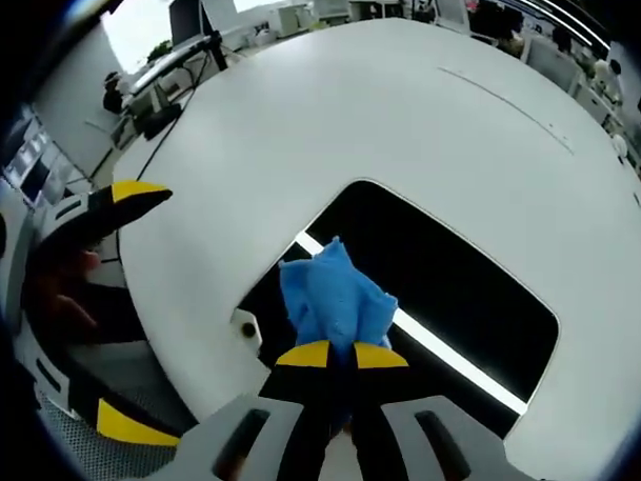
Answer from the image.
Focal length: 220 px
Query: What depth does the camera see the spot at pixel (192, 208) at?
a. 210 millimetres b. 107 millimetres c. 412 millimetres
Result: a
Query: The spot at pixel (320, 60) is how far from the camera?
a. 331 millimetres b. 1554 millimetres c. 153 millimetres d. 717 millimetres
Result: a
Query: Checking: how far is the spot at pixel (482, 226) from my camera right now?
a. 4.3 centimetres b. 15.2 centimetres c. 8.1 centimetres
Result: b
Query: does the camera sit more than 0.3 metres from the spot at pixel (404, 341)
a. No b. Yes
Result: a
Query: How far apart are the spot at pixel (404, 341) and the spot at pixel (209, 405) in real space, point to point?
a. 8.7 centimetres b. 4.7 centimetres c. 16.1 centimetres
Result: c
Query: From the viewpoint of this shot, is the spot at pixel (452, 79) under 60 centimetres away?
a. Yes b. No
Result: a
